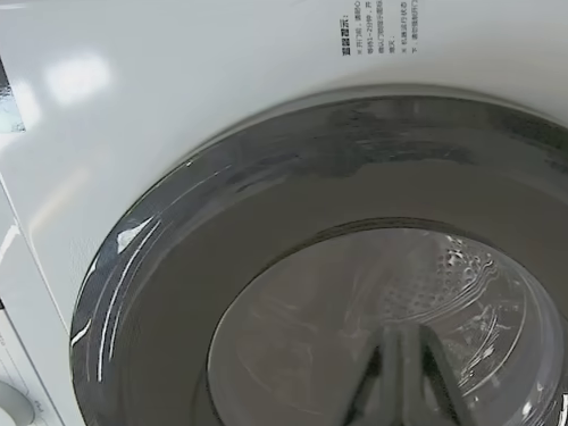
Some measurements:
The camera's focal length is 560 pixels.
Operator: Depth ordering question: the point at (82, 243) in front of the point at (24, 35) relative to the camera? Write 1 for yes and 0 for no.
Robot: 0
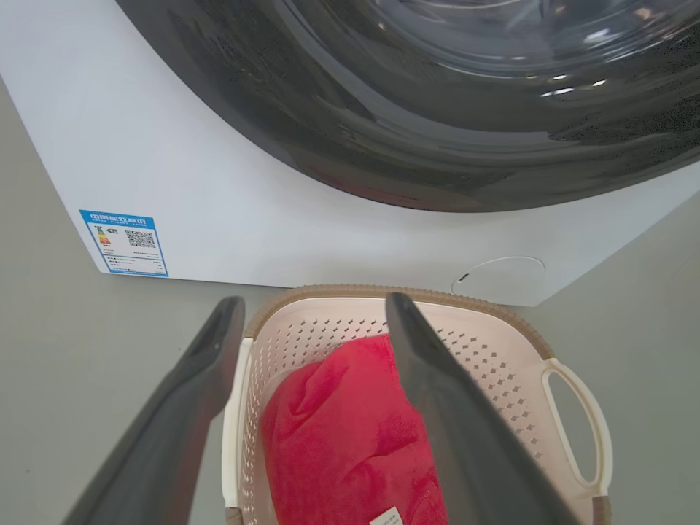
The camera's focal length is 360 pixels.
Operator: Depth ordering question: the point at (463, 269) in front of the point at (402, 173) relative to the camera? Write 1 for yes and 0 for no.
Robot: 0
